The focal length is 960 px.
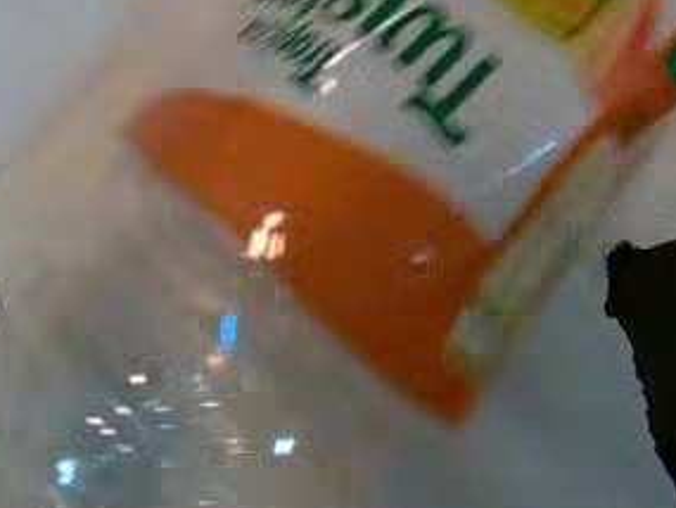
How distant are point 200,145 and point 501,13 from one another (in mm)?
34

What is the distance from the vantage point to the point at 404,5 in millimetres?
101

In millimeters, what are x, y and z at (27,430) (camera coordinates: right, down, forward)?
(-43, 24, 130)

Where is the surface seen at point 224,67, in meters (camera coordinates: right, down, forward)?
(-0.013, -0.021, 0.109)

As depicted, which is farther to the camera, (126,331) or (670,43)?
(126,331)

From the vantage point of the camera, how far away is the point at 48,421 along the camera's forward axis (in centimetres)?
13.1

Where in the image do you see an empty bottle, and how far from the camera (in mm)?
(425,229), 99 mm

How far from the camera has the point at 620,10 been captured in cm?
9.9

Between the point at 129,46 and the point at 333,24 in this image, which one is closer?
the point at 333,24

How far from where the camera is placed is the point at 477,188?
0.326 feet

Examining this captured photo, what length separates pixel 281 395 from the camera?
5.21 inches

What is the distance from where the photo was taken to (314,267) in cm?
9.8

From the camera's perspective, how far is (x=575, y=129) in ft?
0.329

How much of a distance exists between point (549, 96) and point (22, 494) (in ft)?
0.278

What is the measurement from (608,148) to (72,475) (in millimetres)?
80

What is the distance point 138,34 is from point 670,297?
85 millimetres

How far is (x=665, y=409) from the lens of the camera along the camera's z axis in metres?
0.100
